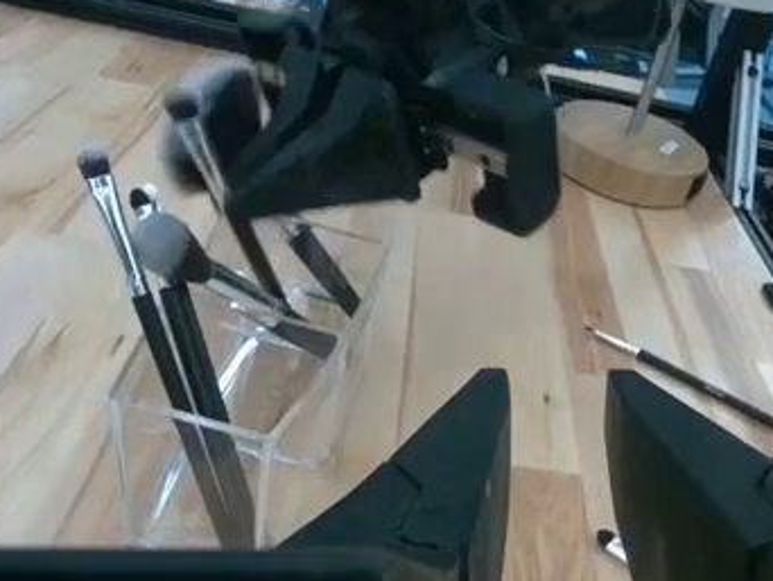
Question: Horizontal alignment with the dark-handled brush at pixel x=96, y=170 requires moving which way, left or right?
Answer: Left.

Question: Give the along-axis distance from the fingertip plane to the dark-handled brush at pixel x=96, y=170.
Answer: Roughly 14.0 centimetres.

